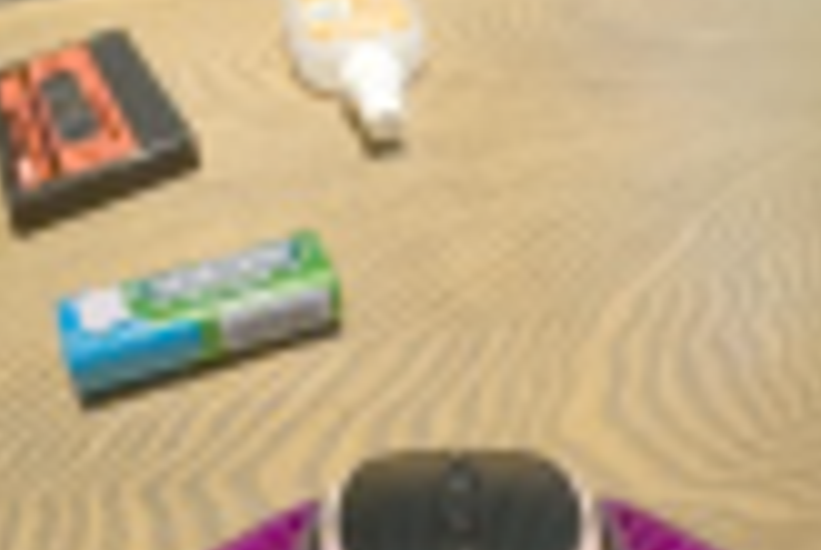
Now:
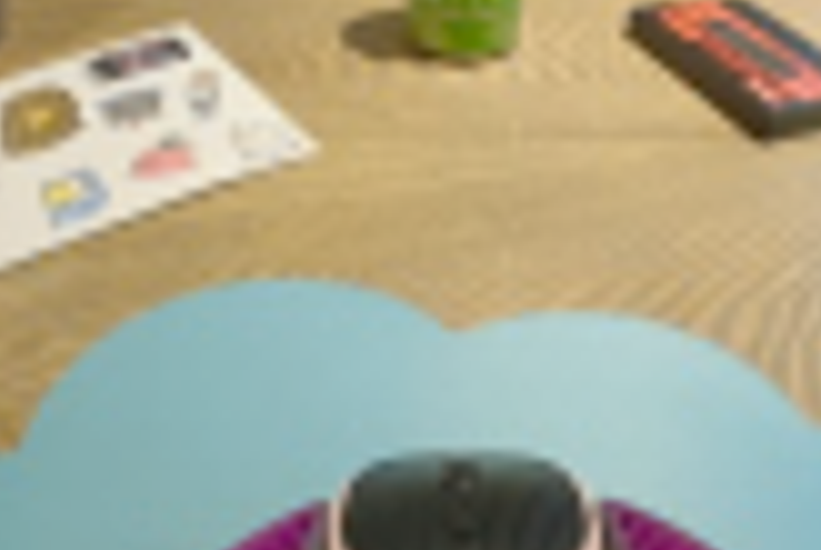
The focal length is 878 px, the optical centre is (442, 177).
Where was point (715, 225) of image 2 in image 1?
out of view
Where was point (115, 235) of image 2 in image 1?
out of view
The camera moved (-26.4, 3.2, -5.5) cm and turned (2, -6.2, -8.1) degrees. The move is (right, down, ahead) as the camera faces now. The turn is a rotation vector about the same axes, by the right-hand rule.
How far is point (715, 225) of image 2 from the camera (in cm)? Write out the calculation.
Same point in image 1: out of view, so can't triangulate
Depth by eye ≈ 31.9 cm
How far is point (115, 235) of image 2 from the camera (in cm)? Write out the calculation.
Same point in image 1: out of view, so can't triangulate
Depth by eye ≈ 30.7 cm
